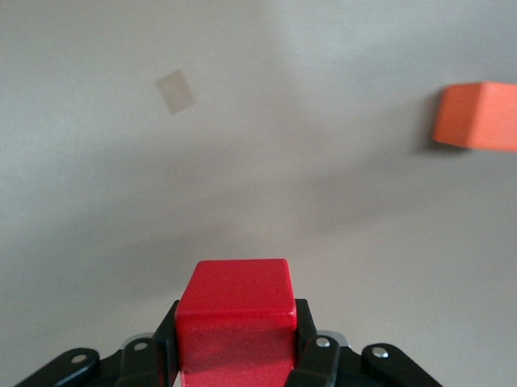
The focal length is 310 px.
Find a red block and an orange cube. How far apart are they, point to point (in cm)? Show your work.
Red block: at (236, 314), depth: about 12.3 cm
Orange cube: at (477, 118), depth: about 23.5 cm
Gap in the image plane: about 20.3 cm
Depth gap = 23.5 - 12.3 = 11.2 cm
Straight-line distance = sqrt(gap in the image plane^2 + depth gap^2) = sqrt(20.3^2 + 11.2^2) = 23.2 cm
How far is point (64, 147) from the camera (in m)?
0.261
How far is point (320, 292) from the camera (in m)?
0.322
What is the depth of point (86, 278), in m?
0.297
